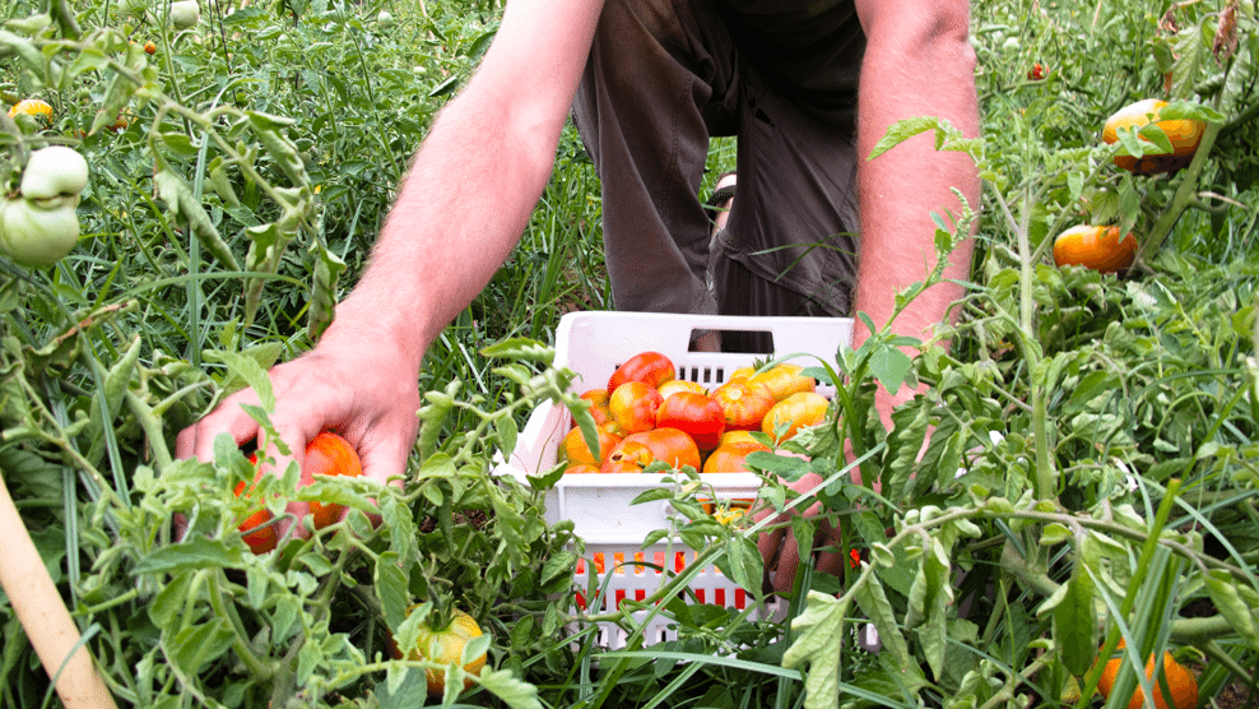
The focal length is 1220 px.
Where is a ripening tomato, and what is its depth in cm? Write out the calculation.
Location: (653, 452)
Opposite edges: (604, 459), (697, 446)
Apparent size = sqrt((697 - 604)^2 + (459 - 446)^2) = 94 px
Actual size ≈ 8.8 cm
Depth = focal length * actual size / apparent size = 1220 * 8.8 / 94 = 114.2 cm
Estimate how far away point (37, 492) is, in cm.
66.5
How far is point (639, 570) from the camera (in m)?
1.011
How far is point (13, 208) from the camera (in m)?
0.592
